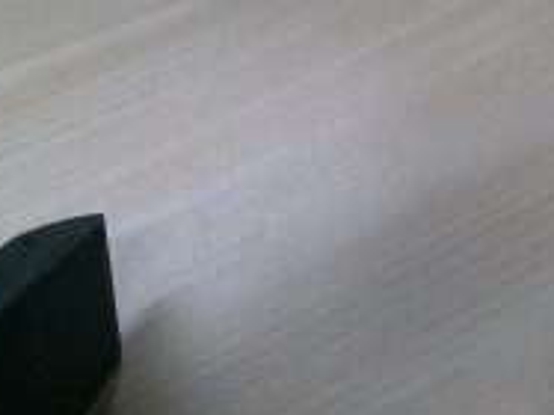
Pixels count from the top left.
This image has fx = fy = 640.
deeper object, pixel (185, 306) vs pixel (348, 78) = pixel (348, 78)
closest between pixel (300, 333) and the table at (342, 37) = pixel (300, 333)
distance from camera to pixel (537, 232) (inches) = 4.5
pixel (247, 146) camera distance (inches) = 5.1
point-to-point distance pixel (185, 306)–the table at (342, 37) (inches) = 2.7
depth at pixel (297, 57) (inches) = 5.5
